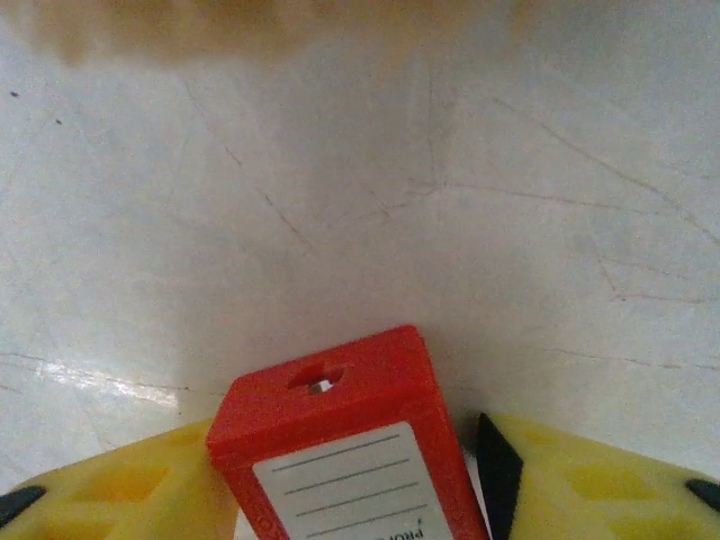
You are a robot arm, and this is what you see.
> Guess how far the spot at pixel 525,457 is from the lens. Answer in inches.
3 in
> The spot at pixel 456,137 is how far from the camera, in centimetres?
7 cm
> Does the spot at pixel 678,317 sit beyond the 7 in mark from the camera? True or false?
false
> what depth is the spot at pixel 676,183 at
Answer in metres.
0.07 m
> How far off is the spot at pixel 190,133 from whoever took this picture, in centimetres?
7 cm
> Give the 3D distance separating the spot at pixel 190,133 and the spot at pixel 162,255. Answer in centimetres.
2 cm
